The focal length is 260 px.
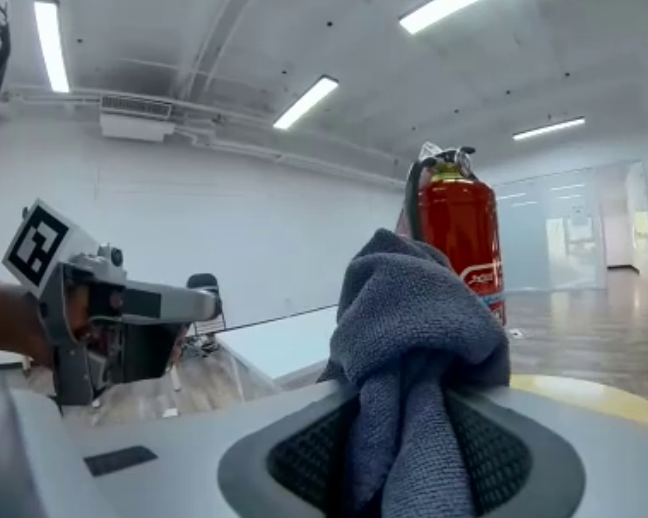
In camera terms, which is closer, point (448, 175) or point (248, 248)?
point (448, 175)

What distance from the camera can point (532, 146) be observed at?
3820 mm

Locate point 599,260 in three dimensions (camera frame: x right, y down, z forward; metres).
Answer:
(4.886, 0.073, 2.959)

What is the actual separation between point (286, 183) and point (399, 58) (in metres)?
2.855

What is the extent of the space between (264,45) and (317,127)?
1.959 metres

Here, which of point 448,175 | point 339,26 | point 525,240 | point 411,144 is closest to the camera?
point 448,175

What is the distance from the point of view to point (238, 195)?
4403 mm

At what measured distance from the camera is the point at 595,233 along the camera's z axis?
9.799 feet

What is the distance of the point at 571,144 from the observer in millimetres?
3160

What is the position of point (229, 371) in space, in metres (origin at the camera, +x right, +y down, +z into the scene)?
(-1.004, 1.140, 2.630)

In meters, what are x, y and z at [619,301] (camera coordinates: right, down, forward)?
(4.163, 0.698, 2.135)

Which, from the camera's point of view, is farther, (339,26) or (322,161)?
(322,161)

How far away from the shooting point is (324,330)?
1.033 meters

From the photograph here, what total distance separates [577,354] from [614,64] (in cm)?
443.5

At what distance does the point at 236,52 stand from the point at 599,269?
266.63 inches

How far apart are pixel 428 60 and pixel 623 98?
12.592 feet

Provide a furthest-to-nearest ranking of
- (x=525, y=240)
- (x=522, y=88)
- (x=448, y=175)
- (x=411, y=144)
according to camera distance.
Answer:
(x=411, y=144) > (x=525, y=240) > (x=522, y=88) > (x=448, y=175)

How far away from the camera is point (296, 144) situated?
4590mm

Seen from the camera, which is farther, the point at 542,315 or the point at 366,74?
the point at 366,74

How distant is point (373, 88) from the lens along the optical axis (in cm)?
368.9

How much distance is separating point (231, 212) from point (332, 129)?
7.955ft

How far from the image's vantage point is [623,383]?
2.865 ft

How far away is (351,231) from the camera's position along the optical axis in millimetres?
5525
